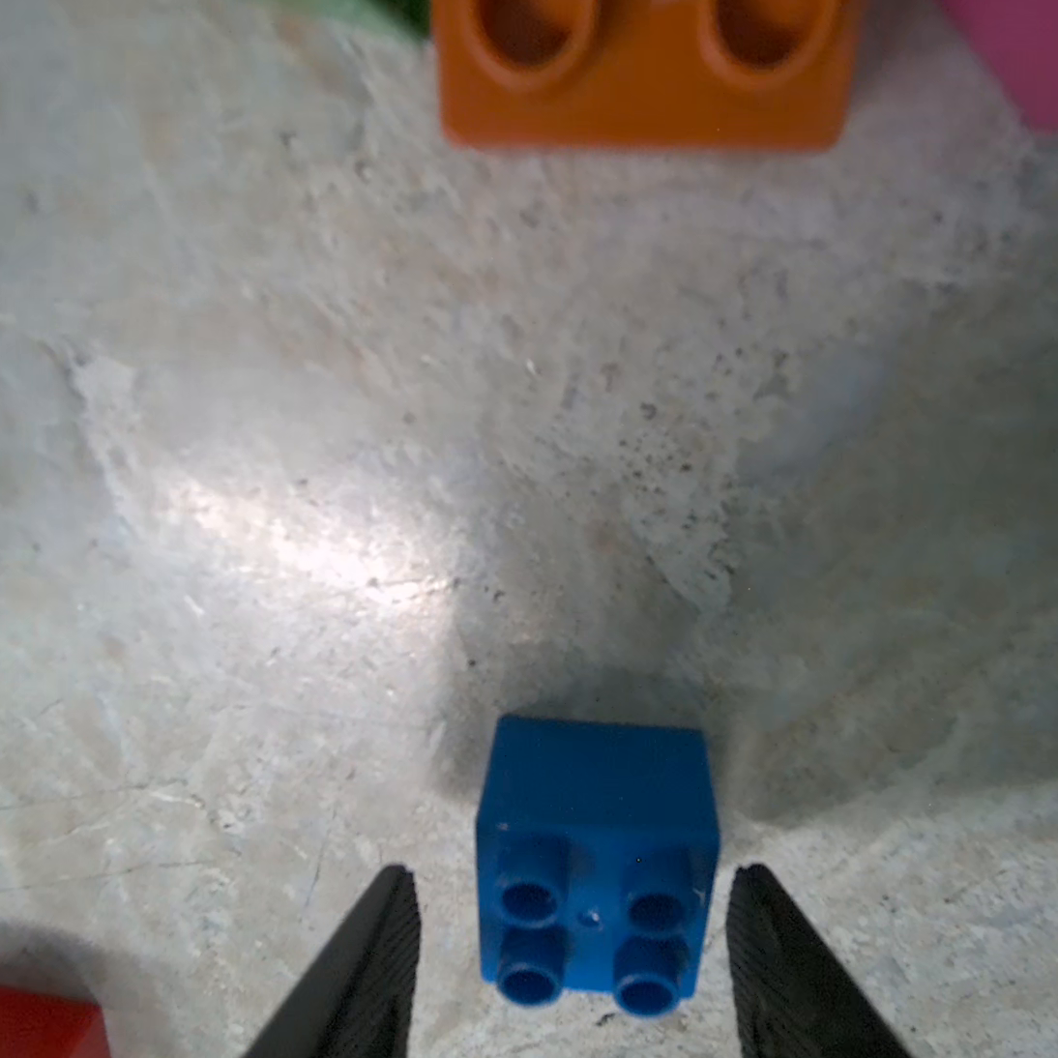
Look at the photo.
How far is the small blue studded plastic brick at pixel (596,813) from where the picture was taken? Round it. roughly 9 centimeters
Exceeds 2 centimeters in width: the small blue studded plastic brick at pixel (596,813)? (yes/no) yes
